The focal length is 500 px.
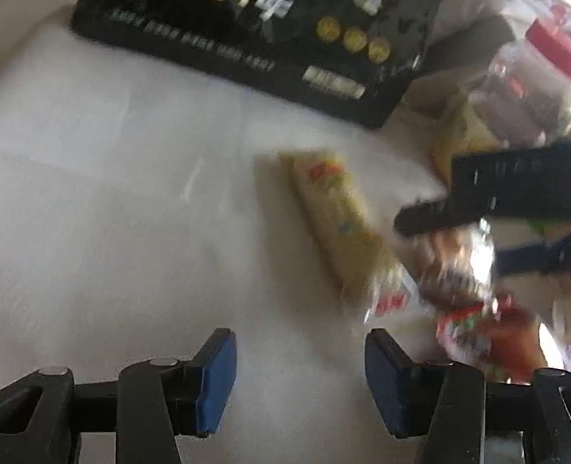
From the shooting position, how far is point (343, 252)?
0.248 m

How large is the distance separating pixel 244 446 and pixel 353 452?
4.7cm

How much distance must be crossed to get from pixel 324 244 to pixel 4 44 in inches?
12.80

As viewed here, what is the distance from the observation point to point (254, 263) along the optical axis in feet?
0.768

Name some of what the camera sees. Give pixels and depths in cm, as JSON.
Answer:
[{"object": "snack bar", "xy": [345, 225], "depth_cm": 25.8}, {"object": "red packet", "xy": [487, 340], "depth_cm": 22.2}]

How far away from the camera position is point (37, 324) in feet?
0.537

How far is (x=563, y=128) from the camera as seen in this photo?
0.340m

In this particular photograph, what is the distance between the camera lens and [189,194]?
24.4 centimetres

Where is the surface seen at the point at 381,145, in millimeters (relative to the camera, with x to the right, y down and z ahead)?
(71, -64, 368)

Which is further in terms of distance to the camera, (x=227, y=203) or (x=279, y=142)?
(x=279, y=142)

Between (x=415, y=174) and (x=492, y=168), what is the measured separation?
16.3 centimetres

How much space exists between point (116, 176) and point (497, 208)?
174 mm

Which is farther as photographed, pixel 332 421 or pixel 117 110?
pixel 117 110

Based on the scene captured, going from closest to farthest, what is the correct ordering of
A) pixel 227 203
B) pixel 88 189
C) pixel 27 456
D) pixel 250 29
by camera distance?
1. pixel 27 456
2. pixel 88 189
3. pixel 227 203
4. pixel 250 29

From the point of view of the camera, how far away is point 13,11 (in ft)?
1.278

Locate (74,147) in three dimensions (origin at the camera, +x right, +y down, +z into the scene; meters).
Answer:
(-0.103, -0.041, 0.228)

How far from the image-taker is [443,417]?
0.266 feet

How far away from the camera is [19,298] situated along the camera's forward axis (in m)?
0.167
